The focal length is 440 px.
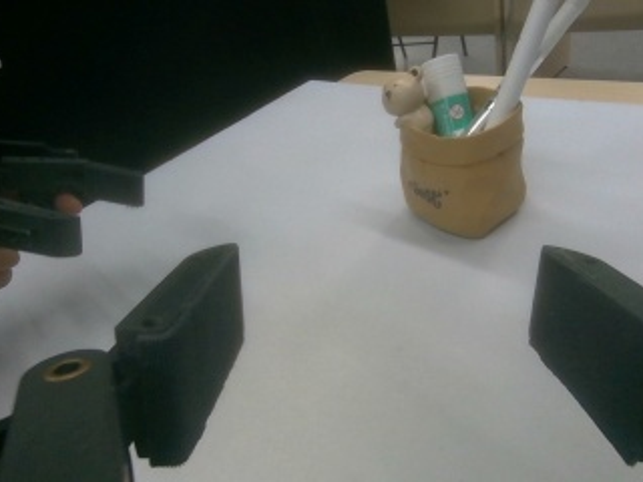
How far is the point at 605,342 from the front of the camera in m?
0.073

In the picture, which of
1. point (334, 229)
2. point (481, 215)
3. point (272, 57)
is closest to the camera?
point (481, 215)

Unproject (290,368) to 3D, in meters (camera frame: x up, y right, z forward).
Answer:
(-0.072, -0.017, 0.249)

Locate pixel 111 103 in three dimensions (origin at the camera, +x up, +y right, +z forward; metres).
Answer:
(0.347, -0.527, 1.128)

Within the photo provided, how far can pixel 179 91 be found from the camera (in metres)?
1.214

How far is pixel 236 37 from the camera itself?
1.260m

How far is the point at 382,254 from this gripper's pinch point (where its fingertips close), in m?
0.194

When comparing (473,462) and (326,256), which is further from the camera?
(326,256)

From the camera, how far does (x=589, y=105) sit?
384 mm

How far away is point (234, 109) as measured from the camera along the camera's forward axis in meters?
1.312

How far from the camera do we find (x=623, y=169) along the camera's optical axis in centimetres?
29.9

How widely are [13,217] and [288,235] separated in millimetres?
181

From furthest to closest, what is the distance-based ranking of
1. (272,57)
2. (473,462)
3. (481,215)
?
(272,57) > (481,215) > (473,462)

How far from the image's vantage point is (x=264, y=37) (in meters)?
1.305

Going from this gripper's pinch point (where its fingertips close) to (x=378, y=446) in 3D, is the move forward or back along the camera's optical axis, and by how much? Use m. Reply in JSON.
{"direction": "forward", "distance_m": 0.086}

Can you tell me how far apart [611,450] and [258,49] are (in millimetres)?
1347

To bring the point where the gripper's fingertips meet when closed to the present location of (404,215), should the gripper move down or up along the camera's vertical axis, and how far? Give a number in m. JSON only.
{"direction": "up", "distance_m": 0.026}

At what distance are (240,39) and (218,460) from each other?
4.160 feet

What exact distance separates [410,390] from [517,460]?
0.056 m

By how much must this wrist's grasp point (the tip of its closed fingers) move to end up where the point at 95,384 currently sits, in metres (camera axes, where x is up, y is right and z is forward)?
(-0.013, -0.046, -0.051)

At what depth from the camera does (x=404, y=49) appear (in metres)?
2.551

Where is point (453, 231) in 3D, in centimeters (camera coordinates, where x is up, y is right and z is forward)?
(0.6, 9.0, 29.2)

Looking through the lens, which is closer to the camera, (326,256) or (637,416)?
(637,416)

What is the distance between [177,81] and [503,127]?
1.139 m

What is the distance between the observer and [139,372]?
6.7 centimetres

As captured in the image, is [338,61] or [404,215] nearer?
[404,215]

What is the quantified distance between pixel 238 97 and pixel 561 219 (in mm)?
1180
